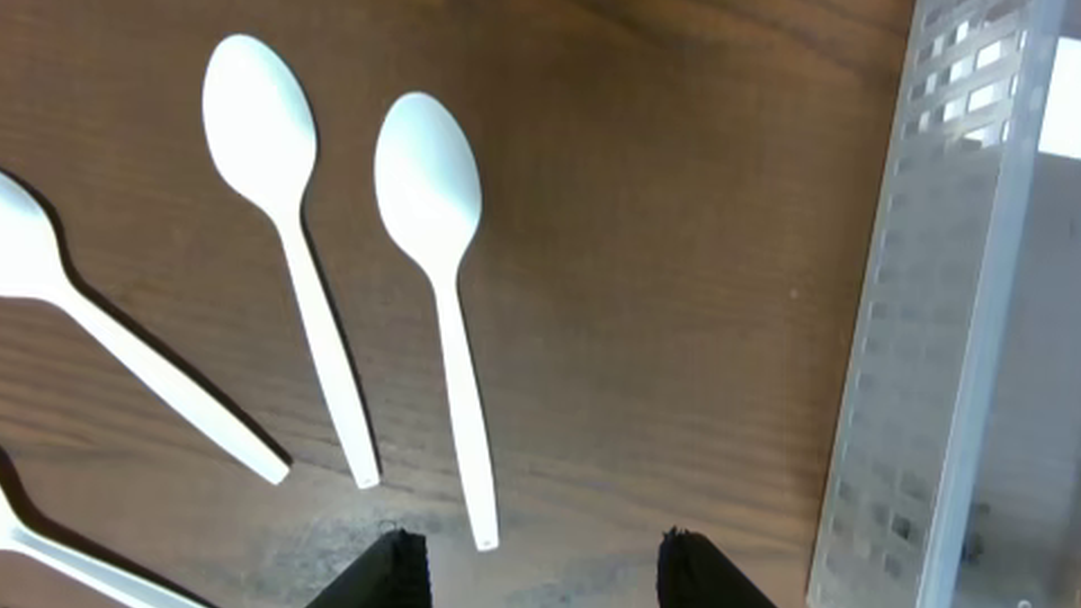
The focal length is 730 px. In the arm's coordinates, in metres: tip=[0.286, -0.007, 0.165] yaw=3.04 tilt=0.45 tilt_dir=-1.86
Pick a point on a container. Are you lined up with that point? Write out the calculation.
Container: pixel (1032, 570)
Spot straight below the gripper: (487, 396)
Offset right in the image ≈ 0.220 m
Offset up in the image ≈ -0.070 m
Image right, in the arm's axes = (cos(yaw), sin(yaw)) = (cos(3.04), sin(3.04)) = (-0.995, 0.101)
Image up, in the arm's axes = (-sin(yaw), cos(yaw)) = (-0.101, -0.995)
Move = offset right × image right + offset up × image up = 0.220 × (-0.995, 0.101) + (-0.070) × (-0.101, -0.995) = (-0.212, 0.092) m
Target = tip + move = (0.286, -0.007) + (-0.212, 0.092) = (0.074, 0.085) m
Distance to move = √((-0.212)² + 0.092²) = 0.231 m
Lined up (within 0.02 m)? 0.231 ≥ 0.02, so no
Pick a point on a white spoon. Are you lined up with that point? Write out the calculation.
White spoon: pixel (426, 176)
Spot straight below the gripper: (487, 396)
Offset right in the image ≈ -0.023 m
Offset up in the image ≈ 0.081 m
Image right, in the arm's axes = (cos(yaw), sin(yaw)) = (cos(3.04), sin(3.04)) = (-0.995, 0.101)
Image up, in the arm's axes = (-sin(yaw), cos(yaw)) = (-0.101, -0.995)
Move = offset right × image right + offset up × image up = -0.023 × (-0.995, 0.101) + 0.081 × (-0.101, -0.995) = (0.015, -0.083) m
Target = tip + move = (0.286, -0.007) + (0.015, -0.083) = (0.301, -0.090) m
Distance to move = √(0.015² + (-0.083)²) = 0.084 m
Lined up (within 0.02 m)? 0.084 ≥ 0.02, so no
